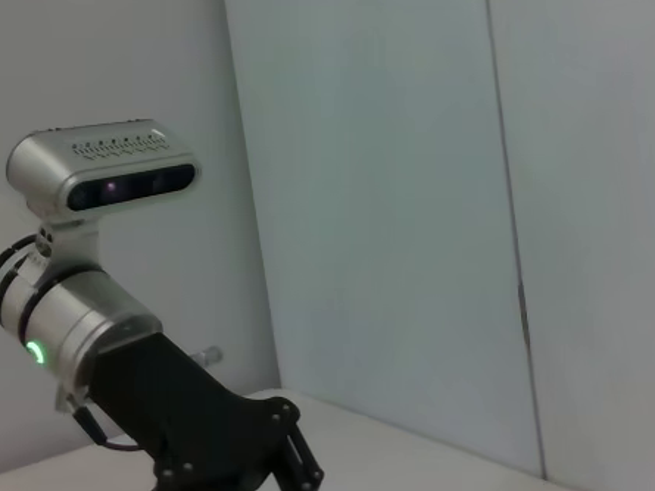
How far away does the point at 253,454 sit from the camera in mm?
462

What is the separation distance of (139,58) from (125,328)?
49.9 centimetres

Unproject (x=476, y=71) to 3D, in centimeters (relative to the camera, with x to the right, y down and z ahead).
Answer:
(11.0, -12.9, 65.4)

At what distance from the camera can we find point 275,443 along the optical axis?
1.535ft

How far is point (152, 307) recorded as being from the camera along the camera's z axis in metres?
0.946

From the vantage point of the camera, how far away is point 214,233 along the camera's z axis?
0.981 metres

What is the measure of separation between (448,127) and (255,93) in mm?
296

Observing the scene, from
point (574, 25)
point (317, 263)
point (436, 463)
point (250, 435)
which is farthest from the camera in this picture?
point (317, 263)

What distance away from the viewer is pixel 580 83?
0.579 m

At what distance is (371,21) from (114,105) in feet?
1.008

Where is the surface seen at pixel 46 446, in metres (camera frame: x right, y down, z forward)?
(-0.276, 0.197, 0.893)

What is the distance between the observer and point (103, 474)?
0.832 meters

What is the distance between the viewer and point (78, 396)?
0.490m

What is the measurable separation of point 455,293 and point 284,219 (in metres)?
0.259

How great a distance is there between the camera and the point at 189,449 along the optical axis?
1.500 ft

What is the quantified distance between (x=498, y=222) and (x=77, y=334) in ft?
1.072

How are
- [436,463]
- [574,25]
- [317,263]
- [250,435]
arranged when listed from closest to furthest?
[250,435]
[574,25]
[436,463]
[317,263]

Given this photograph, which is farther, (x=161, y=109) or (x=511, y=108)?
(x=161, y=109)

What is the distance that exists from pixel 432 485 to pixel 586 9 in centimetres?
37.8

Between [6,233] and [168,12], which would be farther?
[168,12]

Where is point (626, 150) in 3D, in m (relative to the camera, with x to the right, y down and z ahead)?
(0.188, -0.060, 0.562)

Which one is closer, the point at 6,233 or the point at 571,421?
the point at 6,233

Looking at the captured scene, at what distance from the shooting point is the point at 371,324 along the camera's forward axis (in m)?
0.837
